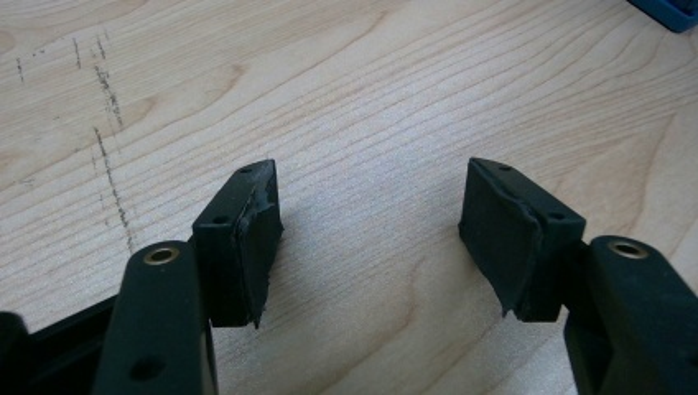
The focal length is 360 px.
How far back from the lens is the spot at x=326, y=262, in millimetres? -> 104
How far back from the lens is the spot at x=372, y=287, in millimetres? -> 101
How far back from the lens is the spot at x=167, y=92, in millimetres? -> 132
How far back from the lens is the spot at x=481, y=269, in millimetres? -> 97
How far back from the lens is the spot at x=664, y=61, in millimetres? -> 141
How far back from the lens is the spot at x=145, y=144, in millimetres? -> 122
